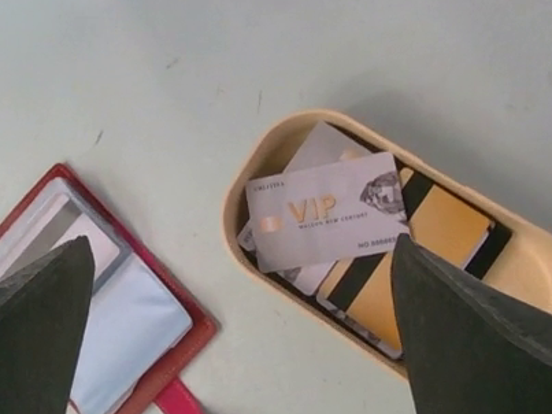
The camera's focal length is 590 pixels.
Give a pixel on a grey VIP card, and its distance along the optical axis in cm. 328,215, 33.2 centimeters
Any gold card in view? Return a boolean. true
